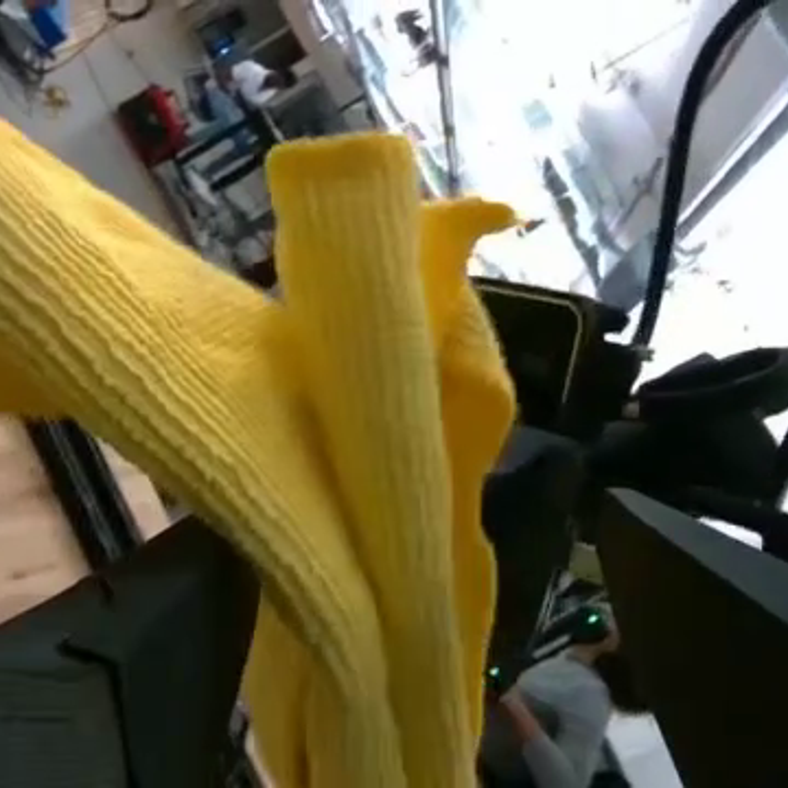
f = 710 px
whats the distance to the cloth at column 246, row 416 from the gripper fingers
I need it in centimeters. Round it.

4 centimeters.

